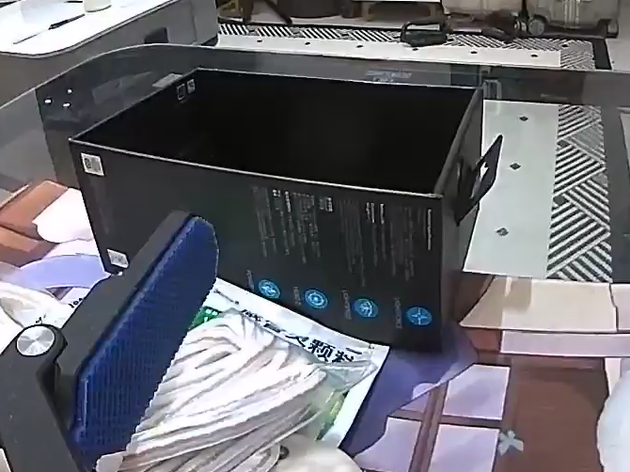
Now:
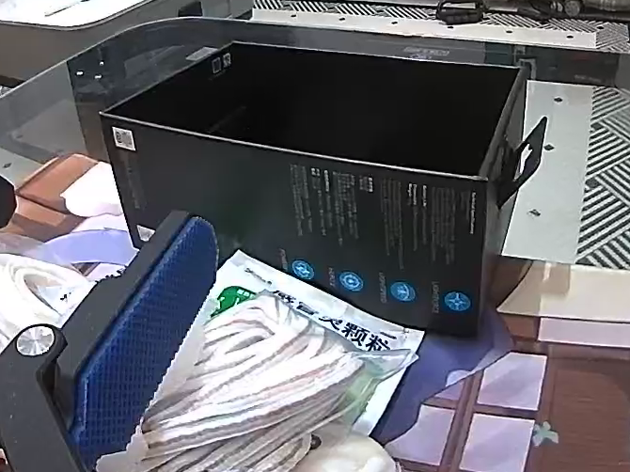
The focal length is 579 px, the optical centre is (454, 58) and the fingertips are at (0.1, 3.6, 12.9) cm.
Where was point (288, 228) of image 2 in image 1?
[253, 248]
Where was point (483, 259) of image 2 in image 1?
[442, 274]
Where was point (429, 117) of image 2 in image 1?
[387, 137]
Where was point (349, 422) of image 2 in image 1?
[315, 433]
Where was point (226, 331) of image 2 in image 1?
[195, 347]
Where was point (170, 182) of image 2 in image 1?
[139, 207]
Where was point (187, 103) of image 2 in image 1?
[153, 129]
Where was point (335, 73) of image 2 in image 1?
[298, 97]
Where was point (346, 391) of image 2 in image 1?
[311, 402]
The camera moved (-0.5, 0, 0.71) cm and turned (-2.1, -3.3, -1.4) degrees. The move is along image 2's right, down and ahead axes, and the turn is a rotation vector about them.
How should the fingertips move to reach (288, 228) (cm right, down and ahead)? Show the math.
Same point in image 1: (253, 248)
Lens distortion: too large to triangulate
Estimated depth ≈ 21.0 cm
Right of the camera ≈ -6.4 cm
Down from the camera ≈ 6.5 cm
Offset = (right, down, depth) - fingertips = (-6.4, 6.5, 21.0) - (0.1, 3.6, 12.9) = (-6.5, 2.9, 8.1) cm
Would the fingertips close on that exact spot? no
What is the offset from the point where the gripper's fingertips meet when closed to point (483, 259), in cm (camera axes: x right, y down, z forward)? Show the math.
Same point in image 1: (442, 274)
Lens distortion: too large to triangulate
Estimated depth ≈ 19.6 cm
Right of the camera ≈ 1.0 cm
Down from the camera ≈ 7.1 cm
Offset = (right, down, depth) - fingertips = (1.0, 7.1, 19.6) - (0.1, 3.6, 12.9) = (0.9, 3.5, 6.7) cm
Would the fingertips close on that exact spot? no
